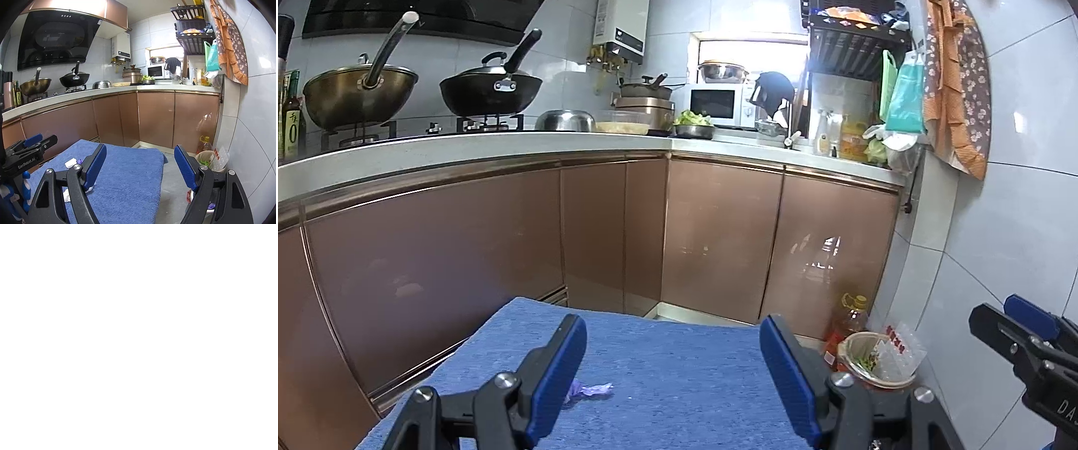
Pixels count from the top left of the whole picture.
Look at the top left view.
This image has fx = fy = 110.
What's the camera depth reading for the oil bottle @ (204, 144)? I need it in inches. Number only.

33.3

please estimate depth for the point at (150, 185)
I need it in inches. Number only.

13.1

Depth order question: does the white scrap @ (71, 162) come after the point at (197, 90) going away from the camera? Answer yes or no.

No

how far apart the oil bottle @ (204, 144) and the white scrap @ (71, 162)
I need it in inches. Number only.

41.3

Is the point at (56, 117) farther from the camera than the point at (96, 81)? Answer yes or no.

No

